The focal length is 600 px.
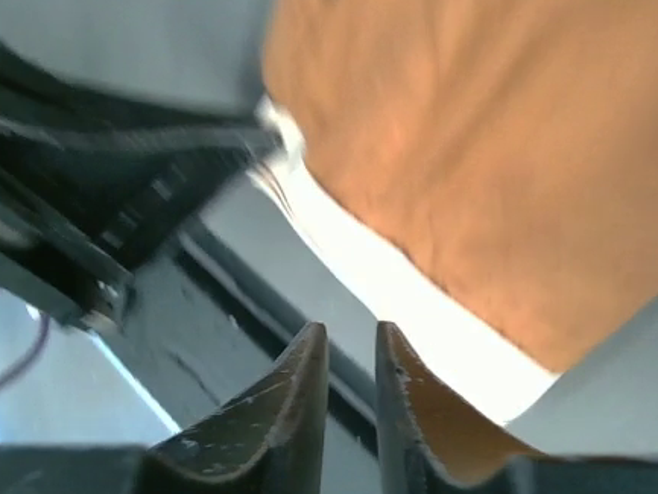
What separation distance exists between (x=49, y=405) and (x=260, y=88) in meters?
0.430

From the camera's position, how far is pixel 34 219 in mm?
193

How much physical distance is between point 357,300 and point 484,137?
94 mm

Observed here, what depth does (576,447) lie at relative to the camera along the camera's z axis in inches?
8.18

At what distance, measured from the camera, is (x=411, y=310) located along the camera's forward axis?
235 mm

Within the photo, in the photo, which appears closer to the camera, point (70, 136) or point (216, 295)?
point (70, 136)

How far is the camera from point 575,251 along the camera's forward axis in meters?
0.185

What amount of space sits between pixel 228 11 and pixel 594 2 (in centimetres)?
14.9

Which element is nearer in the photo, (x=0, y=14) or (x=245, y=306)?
(x=245, y=306)

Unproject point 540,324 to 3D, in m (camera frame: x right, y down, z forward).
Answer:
(0.073, 0.027, 0.201)

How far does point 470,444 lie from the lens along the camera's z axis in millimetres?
75

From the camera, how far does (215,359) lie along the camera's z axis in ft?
1.124

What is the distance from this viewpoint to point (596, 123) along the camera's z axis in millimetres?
168

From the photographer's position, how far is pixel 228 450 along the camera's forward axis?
7.4cm

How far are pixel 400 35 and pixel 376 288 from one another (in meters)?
0.097

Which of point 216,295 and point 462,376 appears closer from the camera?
point 462,376

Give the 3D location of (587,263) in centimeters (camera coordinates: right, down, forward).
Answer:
(8.2, 0.5, 18.4)

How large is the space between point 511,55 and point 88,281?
0.164m

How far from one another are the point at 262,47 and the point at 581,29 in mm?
128

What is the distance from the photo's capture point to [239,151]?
9.22 inches

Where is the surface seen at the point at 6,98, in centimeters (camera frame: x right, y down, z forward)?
(-9.5, -4.4, 18.0)

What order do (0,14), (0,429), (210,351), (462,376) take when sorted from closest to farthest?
(462,376), (210,351), (0,14), (0,429)

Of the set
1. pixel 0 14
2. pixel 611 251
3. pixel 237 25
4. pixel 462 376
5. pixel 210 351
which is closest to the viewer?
pixel 611 251
